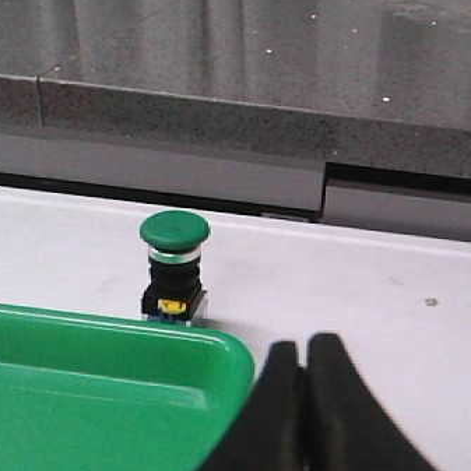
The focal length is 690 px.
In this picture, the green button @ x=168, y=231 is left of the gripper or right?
Left
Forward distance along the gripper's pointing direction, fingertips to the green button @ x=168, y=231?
~250 millimeters
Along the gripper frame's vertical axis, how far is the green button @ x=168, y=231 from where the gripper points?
77 millimeters down
